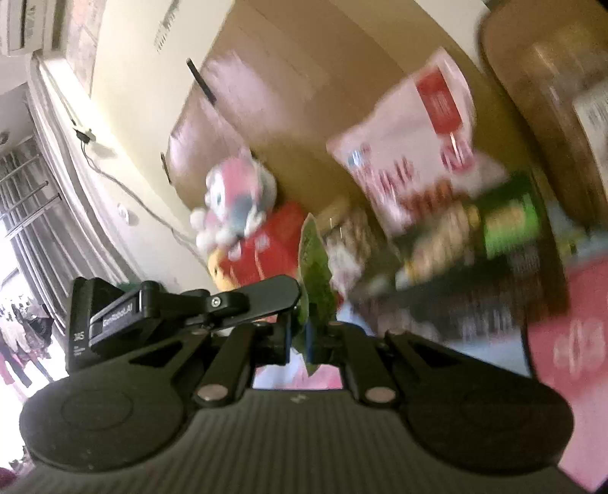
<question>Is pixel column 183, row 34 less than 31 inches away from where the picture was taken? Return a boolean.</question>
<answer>True</answer>
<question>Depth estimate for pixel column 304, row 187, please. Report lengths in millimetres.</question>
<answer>I'd say 530 millimetres.</answer>
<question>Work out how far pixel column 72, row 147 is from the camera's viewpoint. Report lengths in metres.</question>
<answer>Its depth is about 0.822 metres.</answer>
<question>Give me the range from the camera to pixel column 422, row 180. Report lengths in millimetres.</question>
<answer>That's 318 millimetres.</answer>
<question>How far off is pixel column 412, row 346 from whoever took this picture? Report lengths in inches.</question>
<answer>About 3.1 inches from the camera.</answer>
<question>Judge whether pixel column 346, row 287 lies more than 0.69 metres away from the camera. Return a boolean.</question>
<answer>False</answer>
